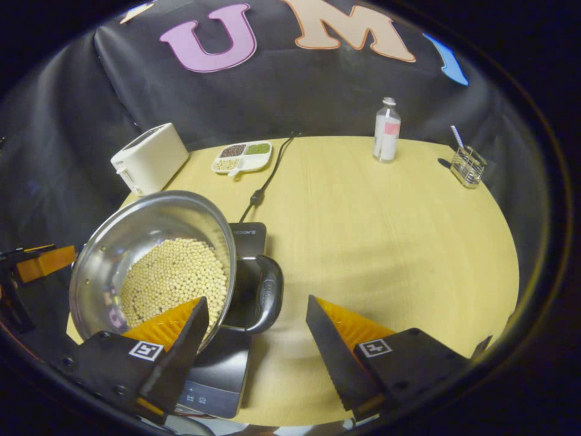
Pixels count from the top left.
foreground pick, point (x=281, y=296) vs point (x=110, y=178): point (x=281, y=296)
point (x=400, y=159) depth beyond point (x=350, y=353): 39.4 cm
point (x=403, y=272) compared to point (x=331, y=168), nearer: point (x=403, y=272)
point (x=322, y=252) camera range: 29.2 cm
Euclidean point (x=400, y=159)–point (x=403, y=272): 37.5 cm
